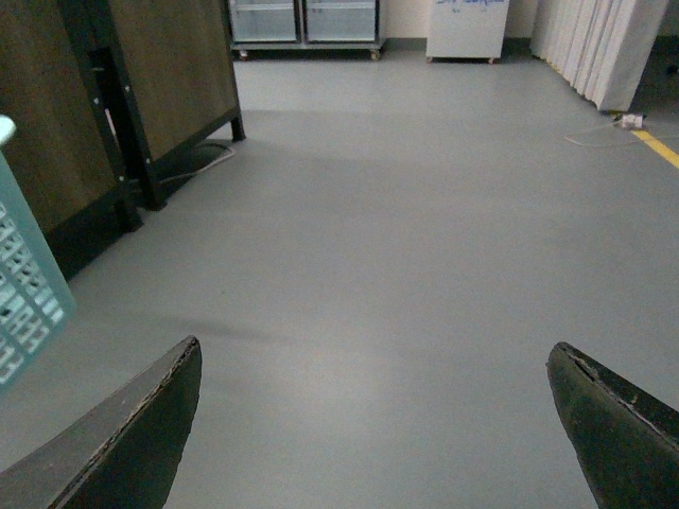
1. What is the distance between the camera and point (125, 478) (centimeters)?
About 7.0 cm.
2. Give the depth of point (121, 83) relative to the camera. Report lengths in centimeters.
About 105.5 cm.
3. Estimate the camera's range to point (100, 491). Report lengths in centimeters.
About 6.4 cm.
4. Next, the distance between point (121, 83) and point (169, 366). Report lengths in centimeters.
About 119.5 cm.
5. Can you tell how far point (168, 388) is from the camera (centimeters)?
About 8.1 cm.
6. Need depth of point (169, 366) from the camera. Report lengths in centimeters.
About 8.4 cm.
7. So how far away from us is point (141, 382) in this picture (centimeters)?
About 8.0 cm.
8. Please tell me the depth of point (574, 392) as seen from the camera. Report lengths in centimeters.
About 8.9 cm.
